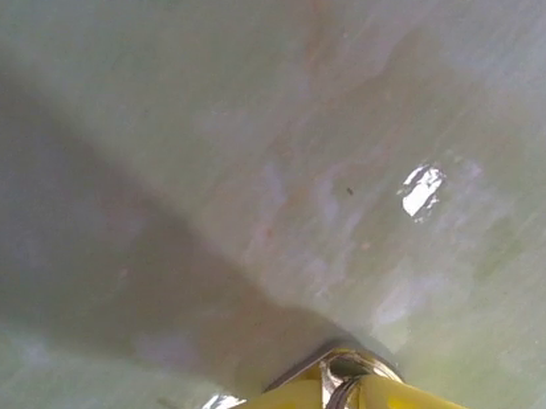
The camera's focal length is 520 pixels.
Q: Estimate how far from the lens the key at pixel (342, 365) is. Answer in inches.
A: The key at pixel (342, 365) appears at a camera distance of 3.7 inches.
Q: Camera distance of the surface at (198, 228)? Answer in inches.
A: From the lens, the surface at (198, 228) is about 3.3 inches away.
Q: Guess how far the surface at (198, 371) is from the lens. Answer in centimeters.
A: The surface at (198, 371) appears at a camera distance of 9.3 centimeters.
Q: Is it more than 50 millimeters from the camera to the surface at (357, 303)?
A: Yes
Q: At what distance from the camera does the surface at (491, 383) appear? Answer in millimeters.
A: The surface at (491, 383) has a depth from the camera of 98 millimeters.
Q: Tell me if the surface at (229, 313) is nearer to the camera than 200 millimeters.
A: Yes
